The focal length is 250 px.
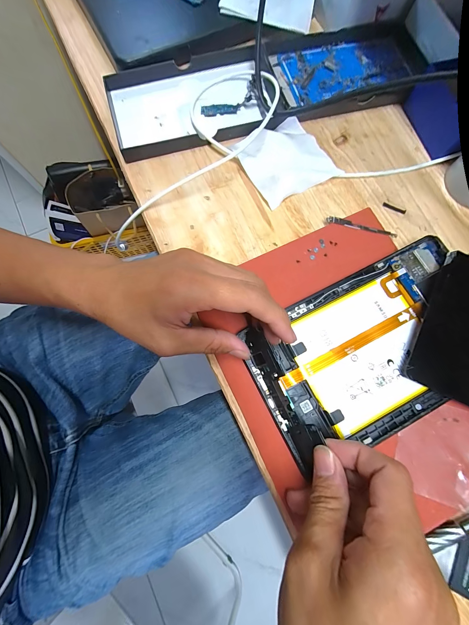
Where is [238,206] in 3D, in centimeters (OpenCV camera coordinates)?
(0.4, -10.7, 25.1)

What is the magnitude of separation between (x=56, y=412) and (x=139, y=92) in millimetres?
393

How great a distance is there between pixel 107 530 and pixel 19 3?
1.00 meters

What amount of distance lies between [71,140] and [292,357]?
99.8 centimetres

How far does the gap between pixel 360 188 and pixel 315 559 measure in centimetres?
29.8

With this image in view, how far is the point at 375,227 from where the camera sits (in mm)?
243

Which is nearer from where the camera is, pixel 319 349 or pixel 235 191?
pixel 319 349

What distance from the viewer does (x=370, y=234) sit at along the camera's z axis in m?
0.24

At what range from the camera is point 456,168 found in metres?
0.26

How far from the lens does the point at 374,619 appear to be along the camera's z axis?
0.346ft

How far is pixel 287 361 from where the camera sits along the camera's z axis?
21.0 centimetres

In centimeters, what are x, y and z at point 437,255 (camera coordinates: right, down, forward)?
(18.5, -5.2, 23.2)

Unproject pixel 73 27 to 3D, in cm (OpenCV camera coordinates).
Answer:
(-21.0, -37.3, 31.6)

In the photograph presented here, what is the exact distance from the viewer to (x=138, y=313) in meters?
0.16

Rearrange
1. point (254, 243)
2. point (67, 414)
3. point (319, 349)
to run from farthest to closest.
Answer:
point (67, 414) → point (254, 243) → point (319, 349)

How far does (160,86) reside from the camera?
0.924ft

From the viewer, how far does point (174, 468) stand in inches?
10.58

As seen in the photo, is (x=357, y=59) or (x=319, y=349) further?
(x=357, y=59)

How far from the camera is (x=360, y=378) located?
208 mm

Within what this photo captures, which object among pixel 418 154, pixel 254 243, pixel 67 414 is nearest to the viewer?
pixel 254 243

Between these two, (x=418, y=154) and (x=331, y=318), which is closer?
(x=331, y=318)

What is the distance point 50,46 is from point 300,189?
81.8 centimetres

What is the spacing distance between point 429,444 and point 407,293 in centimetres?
12.2
